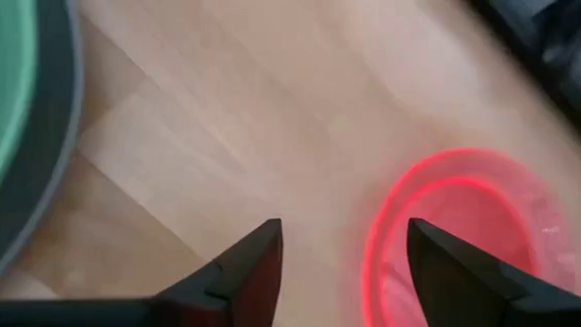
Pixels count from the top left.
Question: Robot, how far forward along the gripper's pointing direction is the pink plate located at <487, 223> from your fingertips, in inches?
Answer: 3.8 in

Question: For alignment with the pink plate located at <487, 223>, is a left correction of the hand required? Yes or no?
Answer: no

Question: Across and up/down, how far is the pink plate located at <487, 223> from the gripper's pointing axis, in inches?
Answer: 4.0 in right and 1.7 in down

